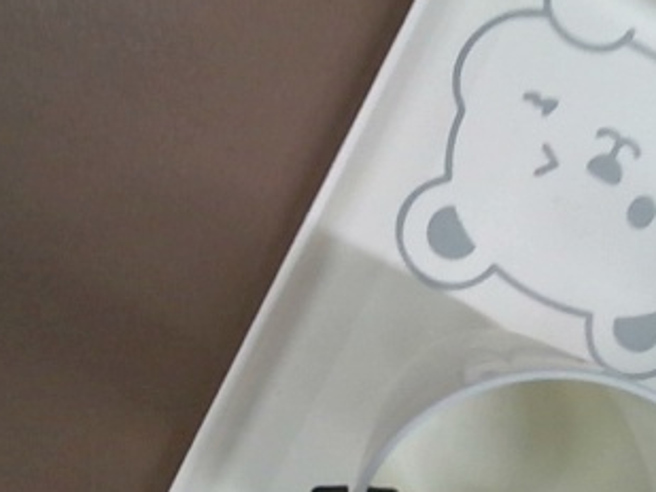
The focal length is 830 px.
[request] How far from the camera would you say the surface at x=419, y=448 is? Tell me briefly.
[reply] It's about 22.0 cm away.
[request] Tell me the distance between the camera and the surface at x=1, y=109. Tell me briefly.
[reply] The camera is 23.0 cm from the surface at x=1, y=109.
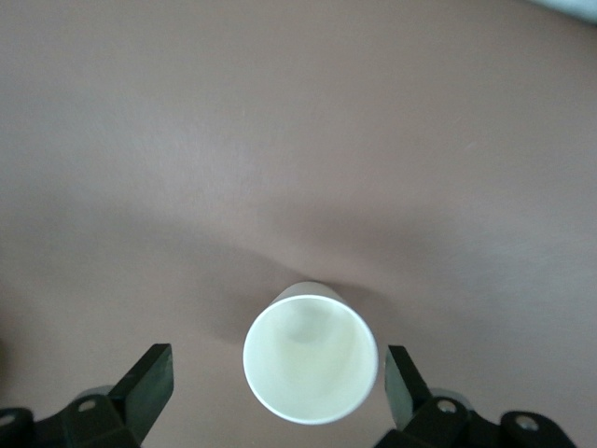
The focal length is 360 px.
[request] How far from the camera would you say the surface at x=165, y=231 is? Tell me briefly.
[reply] It's about 28.0 cm away.
[request] Tell me the distance between the camera and the surface at x=29, y=285. Tell me briefly.
[reply] The camera is 28.5 cm from the surface at x=29, y=285.
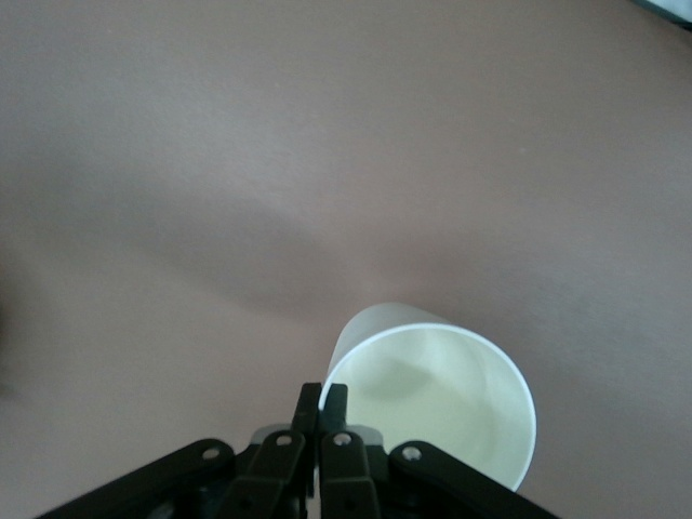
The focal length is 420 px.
[request] How far from the camera would you say the cup at x=433, y=401 is? Tell me briefly.
[reply] It's about 20.0 cm away.
[request] Tell me the distance between the camera and the surface at x=163, y=262. Tell me briefly.
[reply] The camera is 30.9 cm from the surface at x=163, y=262.
